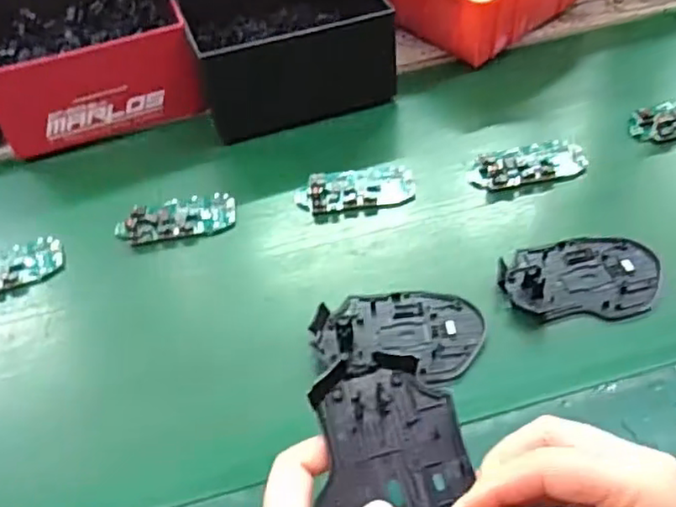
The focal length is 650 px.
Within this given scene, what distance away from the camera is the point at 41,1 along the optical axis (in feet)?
2.47

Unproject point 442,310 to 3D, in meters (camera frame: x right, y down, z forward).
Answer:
(0.074, 0.040, 0.459)

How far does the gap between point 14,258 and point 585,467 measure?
45.7 cm

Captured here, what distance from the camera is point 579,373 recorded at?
1.370 feet

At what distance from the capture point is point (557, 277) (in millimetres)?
472

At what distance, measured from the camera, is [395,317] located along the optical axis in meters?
0.46

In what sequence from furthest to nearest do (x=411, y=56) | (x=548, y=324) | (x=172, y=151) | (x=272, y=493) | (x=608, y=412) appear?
(x=411, y=56), (x=172, y=151), (x=548, y=324), (x=608, y=412), (x=272, y=493)

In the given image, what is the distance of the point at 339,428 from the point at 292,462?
0.03m

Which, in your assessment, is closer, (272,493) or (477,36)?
(272,493)

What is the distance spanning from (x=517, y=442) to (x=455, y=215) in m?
0.26

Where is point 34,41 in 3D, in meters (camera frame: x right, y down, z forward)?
(-0.330, -0.230, 0.705)

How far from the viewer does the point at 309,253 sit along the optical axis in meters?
0.52

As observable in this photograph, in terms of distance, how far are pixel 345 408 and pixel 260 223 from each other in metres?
0.25

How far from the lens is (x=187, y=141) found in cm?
62.1

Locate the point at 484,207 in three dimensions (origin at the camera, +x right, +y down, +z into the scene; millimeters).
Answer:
(118, -37, 527)

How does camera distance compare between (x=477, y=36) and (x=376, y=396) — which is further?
(x=477, y=36)

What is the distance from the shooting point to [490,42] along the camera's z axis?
0.65 meters

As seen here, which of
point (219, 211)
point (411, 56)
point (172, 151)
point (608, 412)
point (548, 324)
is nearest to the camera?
point (608, 412)

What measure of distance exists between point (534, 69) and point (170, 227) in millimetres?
415

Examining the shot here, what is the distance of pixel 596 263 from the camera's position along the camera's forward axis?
475 mm

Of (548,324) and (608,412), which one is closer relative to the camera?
(608,412)

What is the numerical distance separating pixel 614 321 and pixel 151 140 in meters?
0.44

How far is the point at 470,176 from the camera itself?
1.836ft
